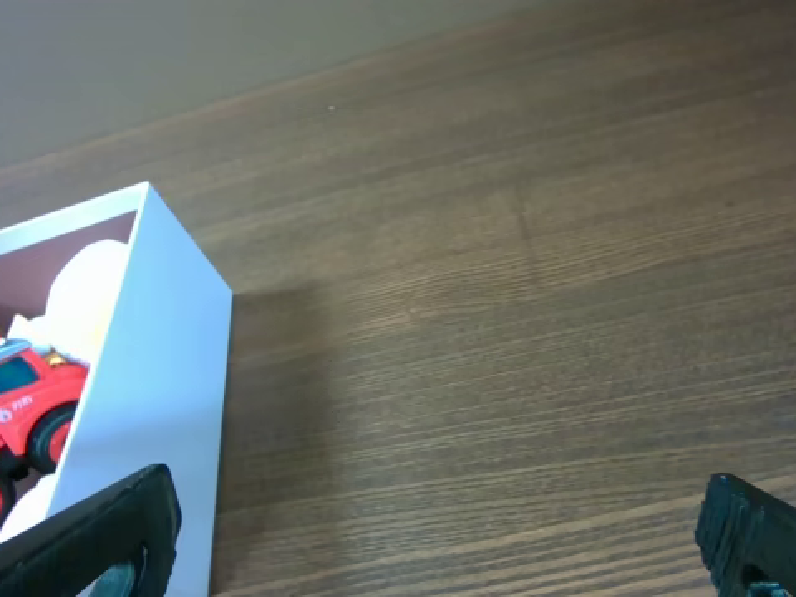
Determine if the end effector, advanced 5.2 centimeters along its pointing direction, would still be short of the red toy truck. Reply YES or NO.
YES
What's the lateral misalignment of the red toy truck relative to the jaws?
left: 19 centimeters
